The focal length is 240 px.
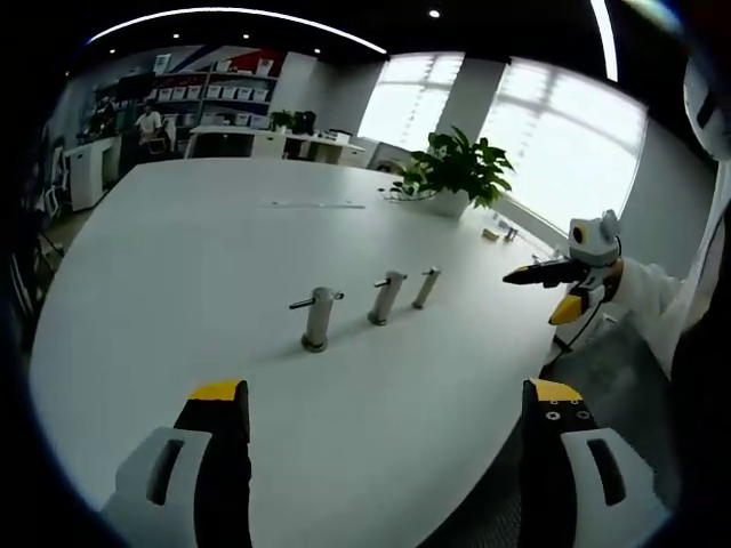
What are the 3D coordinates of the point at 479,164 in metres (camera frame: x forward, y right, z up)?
(0.795, 0.375, 0.437)

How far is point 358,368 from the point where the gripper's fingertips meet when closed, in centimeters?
11.8

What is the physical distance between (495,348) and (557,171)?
2427 millimetres

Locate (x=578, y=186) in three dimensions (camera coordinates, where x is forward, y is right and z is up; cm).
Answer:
(161.8, 190.4, 89.5)

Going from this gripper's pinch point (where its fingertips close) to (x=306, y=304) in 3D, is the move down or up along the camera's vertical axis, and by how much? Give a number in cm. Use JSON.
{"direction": "up", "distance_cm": 3.8}

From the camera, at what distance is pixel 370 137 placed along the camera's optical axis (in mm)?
3664

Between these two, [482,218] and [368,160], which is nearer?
[482,218]

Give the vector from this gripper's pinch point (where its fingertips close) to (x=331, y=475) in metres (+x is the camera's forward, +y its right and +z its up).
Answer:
(0.016, -0.040, -0.086)

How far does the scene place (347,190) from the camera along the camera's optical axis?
76.1 centimetres

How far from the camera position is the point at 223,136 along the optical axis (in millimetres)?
2757

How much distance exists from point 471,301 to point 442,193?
58.4cm

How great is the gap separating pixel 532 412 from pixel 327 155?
12.435 feet

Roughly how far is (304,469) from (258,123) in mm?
5419

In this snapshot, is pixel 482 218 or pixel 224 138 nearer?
pixel 482 218

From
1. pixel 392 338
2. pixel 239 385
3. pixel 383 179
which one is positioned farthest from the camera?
pixel 383 179

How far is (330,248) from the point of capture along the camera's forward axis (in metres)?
0.402

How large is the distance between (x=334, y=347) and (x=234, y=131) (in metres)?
3.166

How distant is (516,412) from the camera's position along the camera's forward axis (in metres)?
0.227

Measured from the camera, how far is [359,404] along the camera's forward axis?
0.631 ft

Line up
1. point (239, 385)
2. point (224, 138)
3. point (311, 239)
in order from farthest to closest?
point (224, 138)
point (311, 239)
point (239, 385)

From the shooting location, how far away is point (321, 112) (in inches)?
179.40

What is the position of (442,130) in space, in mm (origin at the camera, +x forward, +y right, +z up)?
(2553, 774, 1868)

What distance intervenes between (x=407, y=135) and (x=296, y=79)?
317.0cm

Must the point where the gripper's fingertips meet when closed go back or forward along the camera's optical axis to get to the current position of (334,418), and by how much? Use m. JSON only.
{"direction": "forward", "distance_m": 0.059}

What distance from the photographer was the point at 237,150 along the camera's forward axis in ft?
9.589

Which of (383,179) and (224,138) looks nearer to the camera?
(383,179)

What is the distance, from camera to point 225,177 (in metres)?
0.559
